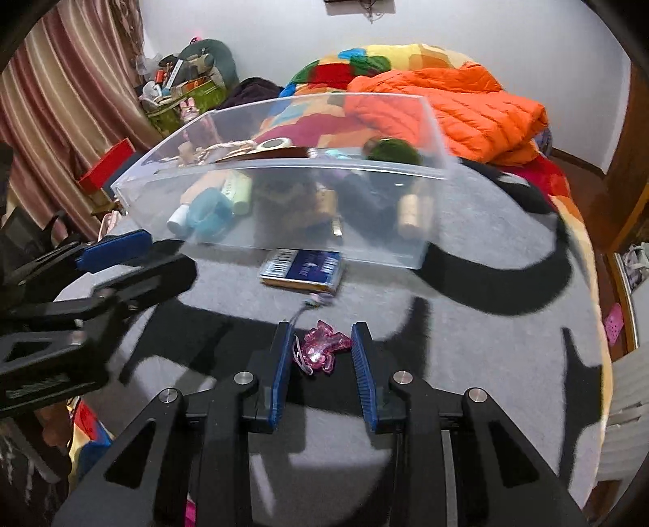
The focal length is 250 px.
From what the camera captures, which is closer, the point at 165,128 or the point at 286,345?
the point at 286,345

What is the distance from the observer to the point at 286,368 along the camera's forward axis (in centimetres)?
9.0

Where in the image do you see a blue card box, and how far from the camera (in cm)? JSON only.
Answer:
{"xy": [302, 265], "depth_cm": 15.1}

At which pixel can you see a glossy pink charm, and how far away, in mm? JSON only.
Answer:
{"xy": [323, 351], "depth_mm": 120}

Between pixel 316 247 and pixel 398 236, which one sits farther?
pixel 316 247

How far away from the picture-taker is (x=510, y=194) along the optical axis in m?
0.168

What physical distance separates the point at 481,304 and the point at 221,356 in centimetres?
15.8

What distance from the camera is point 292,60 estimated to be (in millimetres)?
1265

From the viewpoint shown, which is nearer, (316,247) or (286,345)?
(286,345)

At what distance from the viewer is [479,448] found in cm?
4.3

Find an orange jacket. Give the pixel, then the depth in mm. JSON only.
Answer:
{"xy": [455, 101], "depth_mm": 356}

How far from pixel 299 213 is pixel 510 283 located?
145 millimetres

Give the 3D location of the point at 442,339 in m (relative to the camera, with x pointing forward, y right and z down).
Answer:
(0.121, 0.067, 0.038)

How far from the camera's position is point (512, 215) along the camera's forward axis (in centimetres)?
15.8

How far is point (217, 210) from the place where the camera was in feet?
0.503

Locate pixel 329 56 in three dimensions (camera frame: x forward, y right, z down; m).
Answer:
(0.650, 0.034, -0.751)

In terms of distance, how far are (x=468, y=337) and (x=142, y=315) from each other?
0.224 m

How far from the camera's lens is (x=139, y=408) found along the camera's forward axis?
0.109 m

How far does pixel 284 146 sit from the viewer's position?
23.9 centimetres

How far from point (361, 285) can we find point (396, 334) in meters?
0.037
